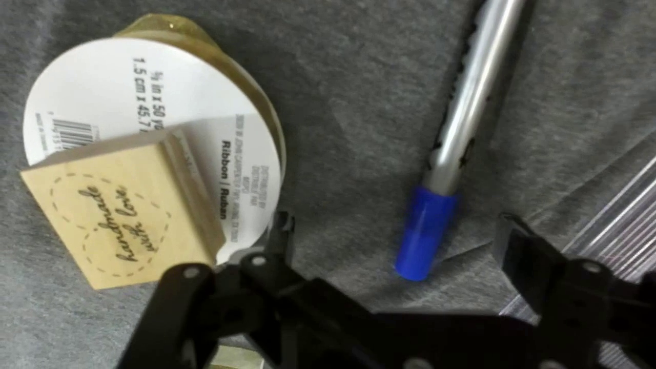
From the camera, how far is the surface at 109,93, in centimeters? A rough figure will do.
About 13 cm.
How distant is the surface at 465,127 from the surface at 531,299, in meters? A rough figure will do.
Looks like 0.07 m.
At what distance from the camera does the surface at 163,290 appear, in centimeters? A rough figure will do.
10 cm.
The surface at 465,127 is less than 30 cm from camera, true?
yes
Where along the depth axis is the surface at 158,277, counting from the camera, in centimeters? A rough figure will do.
Estimated at 14 cm.
